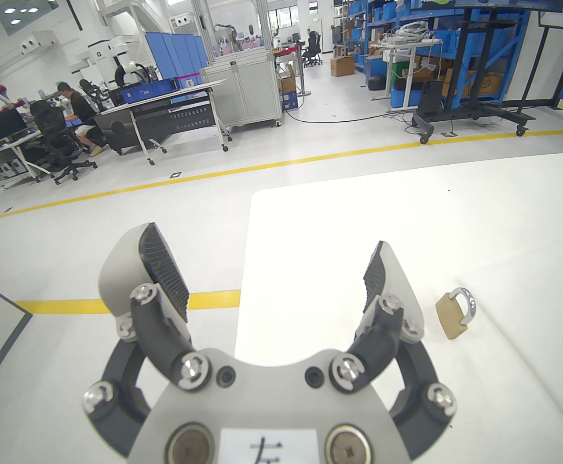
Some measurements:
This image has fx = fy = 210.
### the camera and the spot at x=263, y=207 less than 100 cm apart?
yes

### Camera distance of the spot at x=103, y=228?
188 cm

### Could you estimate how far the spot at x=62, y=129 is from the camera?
292 cm

